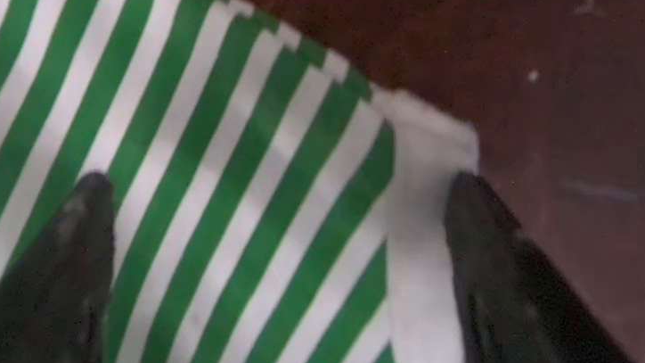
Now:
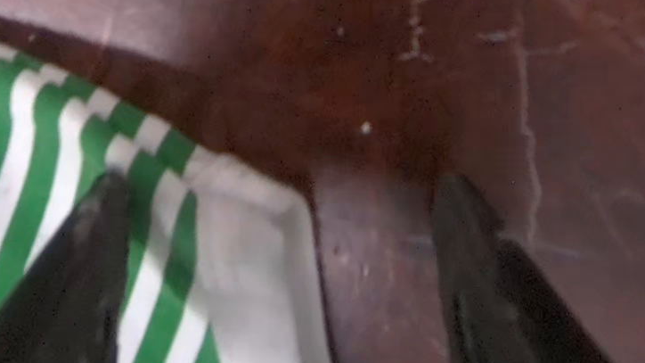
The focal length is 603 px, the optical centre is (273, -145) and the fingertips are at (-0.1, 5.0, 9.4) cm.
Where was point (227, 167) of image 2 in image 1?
[408, 101]
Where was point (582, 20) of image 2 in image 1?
out of view
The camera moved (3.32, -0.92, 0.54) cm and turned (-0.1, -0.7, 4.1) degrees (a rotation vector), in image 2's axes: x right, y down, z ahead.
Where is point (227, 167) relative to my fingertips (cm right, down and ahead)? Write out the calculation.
Match in image 1: (408, 101)
Lens distortion: small
Without the rotation = (408, 101) rotated by (0.1, 0.7, -4.1) degrees = (433, 90)
Shift in x = 433 - 227 = 206 px
Pixels from centre = 433 - 273 = 160 px
Depth = (focal length × move right - pixels from centre × move ahead) / shift = (603 × 3.32 - 160 × 0.54) / 206 = (2001.96 - 86.4) / 206 = 1915.56 / 206 = 9.3 cm
Right of the camera ≈ -0.7 cm
Down from the camera ≈ 4.5 cm
Offset = (right, down, depth) - fingertips = (-0.7, 4.5, 9.3) - (-0.1, 5.0, 9.4) = (-0.6, -0.5, -0.1) cm
If I closed now, would that point be between the fingertips? yes
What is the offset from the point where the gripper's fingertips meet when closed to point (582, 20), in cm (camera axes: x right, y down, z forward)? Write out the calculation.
Match in image 1: out of view, so can't triangulate
Depth ≈ 9.0 cm
Right of the camera ≈ 4.6 cm
Down from the camera ≈ 2.3 cm
Offset = (right, down, depth) - fingertips = (4.6, 2.3, 9.0) - (-0.1, 5.0, 9.4) = (4.7, -2.7, -0.4) cm
If I closed now, would that point be between the fingertips? no
